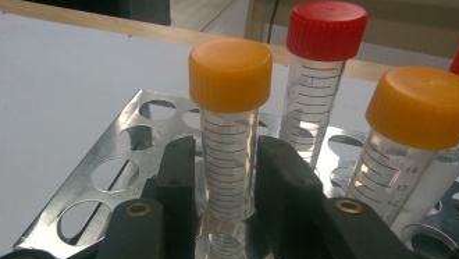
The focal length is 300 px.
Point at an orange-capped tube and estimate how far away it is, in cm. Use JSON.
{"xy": [426, 102], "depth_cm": 6.3}
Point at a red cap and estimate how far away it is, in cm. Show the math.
Pixel: (328, 22)
Endpoints: (289, 27), (361, 34)
Size in the image = √((361 - 289)² + (34 - 27)²) = 72 px
Actual size ≈ 1.9 cm
Distance = focal length · actual size / size in the image = 300 · 1.9 / 72 = 7.9 cm
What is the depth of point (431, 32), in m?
1.178
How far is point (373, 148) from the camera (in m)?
0.080
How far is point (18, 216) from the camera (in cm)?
19.0
